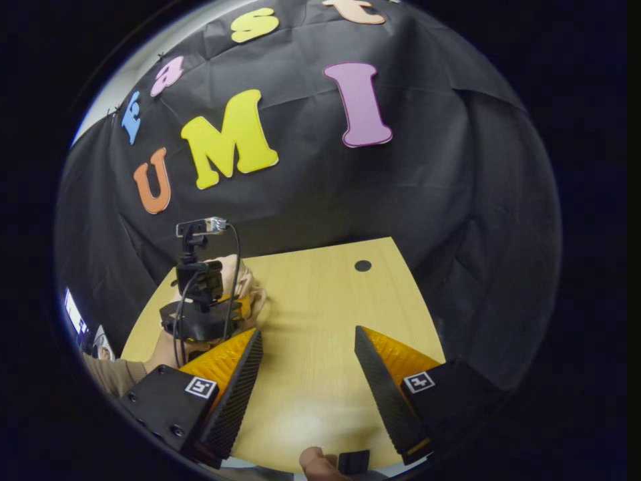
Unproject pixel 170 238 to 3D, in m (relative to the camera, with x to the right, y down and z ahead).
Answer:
(-0.661, -0.030, 0.814)

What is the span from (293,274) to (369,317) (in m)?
0.324

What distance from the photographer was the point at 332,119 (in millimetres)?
591

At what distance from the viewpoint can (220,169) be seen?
0.678 metres

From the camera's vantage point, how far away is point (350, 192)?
738mm

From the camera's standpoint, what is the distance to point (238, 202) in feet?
2.424

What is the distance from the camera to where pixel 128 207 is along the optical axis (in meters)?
0.732

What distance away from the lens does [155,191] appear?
2.334 feet

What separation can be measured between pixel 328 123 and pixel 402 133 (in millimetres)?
253

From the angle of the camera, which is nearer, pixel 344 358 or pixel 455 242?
pixel 344 358

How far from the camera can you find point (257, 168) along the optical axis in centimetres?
67.8

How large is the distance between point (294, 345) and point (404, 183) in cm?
69.0

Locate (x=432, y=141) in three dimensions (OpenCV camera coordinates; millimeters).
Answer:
(412, -418, 654)

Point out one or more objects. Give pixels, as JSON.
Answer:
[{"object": "sleeve", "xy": [113, 374]}]

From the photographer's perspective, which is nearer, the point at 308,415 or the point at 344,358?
the point at 308,415

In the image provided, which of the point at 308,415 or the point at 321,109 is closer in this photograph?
the point at 308,415

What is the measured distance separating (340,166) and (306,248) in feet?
1.223

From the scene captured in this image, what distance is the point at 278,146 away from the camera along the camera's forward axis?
64.3cm
